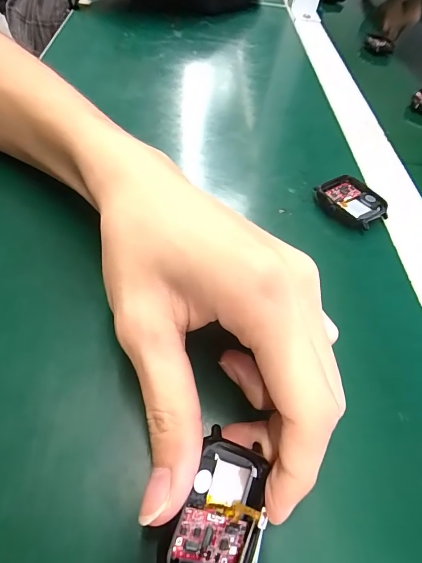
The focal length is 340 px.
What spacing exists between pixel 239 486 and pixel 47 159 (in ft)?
0.624

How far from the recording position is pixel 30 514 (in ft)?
0.425

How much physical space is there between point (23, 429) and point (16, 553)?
42mm

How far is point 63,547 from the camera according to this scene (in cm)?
12.5

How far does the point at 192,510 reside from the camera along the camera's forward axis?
115mm

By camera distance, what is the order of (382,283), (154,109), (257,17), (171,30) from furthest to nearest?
(257,17) > (171,30) > (154,109) > (382,283)

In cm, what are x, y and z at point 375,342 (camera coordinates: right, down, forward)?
(8.9, 3.3, 18.4)

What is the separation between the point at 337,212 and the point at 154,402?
18.3cm

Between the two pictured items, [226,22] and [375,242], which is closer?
[375,242]

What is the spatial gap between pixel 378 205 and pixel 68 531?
0.256 metres

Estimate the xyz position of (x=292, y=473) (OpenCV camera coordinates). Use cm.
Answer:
(2.8, 6.6, 11.6)

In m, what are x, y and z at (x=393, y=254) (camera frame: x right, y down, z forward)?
(0.121, -0.018, 0.225)

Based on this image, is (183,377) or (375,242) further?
(375,242)

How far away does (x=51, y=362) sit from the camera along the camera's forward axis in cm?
16.4

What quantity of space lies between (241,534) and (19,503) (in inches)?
3.36

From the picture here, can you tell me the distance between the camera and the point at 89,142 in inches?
6.58

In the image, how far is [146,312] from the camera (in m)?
0.126

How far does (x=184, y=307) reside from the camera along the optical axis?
12.8 cm

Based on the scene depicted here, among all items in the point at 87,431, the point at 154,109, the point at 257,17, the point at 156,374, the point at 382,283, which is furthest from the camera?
the point at 257,17

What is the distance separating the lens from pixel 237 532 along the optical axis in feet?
0.404

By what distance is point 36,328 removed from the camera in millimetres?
175

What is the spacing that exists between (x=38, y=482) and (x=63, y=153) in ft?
0.504
